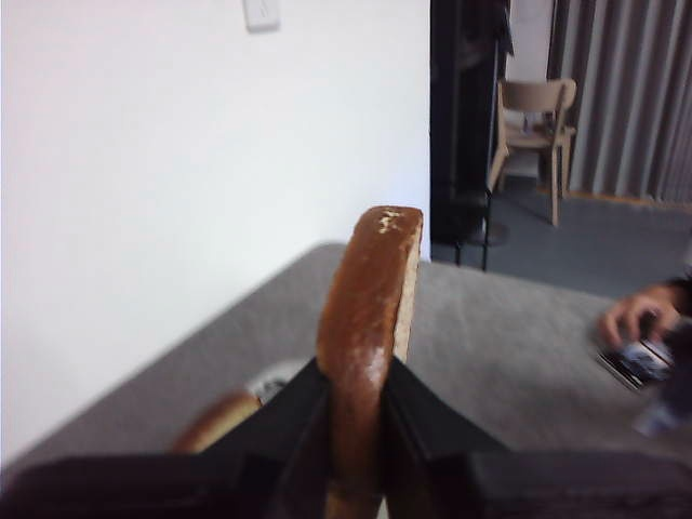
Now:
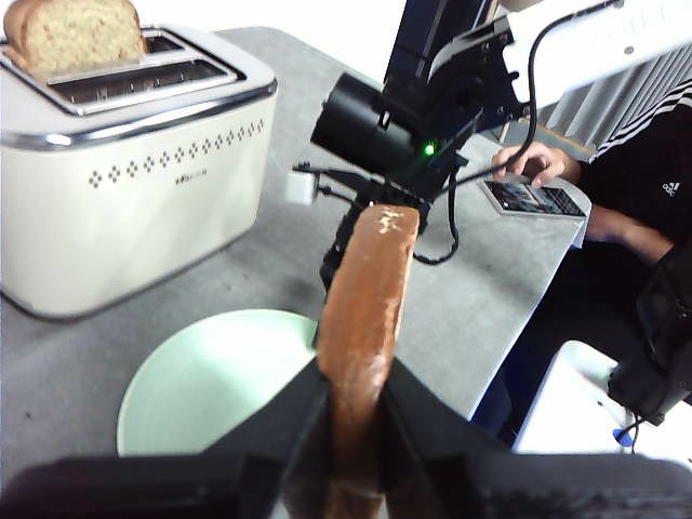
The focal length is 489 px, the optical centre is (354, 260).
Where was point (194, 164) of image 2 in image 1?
out of view
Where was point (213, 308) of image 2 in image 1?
out of view
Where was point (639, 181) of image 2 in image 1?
out of view
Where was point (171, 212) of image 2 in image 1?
out of view
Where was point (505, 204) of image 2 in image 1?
[633, 378]
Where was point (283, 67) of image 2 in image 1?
hidden
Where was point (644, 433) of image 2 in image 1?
out of view
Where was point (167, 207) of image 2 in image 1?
out of view
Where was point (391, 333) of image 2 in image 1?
moved
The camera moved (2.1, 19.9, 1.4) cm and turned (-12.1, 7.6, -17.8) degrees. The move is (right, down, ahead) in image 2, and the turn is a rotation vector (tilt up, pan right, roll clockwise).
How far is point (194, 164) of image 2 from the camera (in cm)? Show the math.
Same point in image 1: out of view, so can't triangulate
Estimated depth ~ 39.6 cm
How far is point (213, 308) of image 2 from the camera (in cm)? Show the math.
Same point in image 1: out of view, so can't triangulate
Estimated depth ~ 46.3 cm
